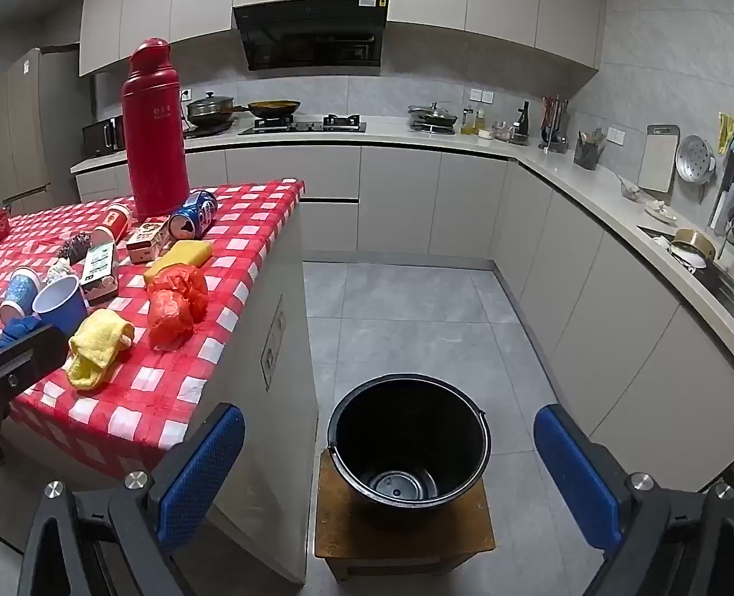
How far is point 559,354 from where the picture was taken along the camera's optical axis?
129.8 centimetres

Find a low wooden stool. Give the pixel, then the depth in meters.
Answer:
[405, 537], 0.538 meters

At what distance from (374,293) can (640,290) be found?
1348mm

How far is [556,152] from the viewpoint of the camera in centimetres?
198.2

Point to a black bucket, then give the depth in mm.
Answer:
(408, 448), 653 mm

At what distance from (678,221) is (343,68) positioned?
2.08 meters

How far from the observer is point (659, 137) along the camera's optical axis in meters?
1.08

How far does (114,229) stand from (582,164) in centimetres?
222.1

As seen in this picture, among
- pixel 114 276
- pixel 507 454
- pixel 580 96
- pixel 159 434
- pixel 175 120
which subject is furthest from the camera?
pixel 580 96

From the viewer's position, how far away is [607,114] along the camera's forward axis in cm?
146.6

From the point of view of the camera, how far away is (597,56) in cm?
138.3

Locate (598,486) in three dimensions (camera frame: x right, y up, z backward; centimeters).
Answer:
(5.7, -4.7, -6.2)

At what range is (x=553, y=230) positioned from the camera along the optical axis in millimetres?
1349

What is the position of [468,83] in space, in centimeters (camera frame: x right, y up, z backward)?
(65.1, 144.5, -191.1)

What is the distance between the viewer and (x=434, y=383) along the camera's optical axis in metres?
0.56

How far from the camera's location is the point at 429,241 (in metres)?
2.04

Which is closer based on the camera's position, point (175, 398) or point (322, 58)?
point (175, 398)

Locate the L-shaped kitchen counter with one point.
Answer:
(582, 178)

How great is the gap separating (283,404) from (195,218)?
41.8 cm

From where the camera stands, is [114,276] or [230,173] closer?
[114,276]
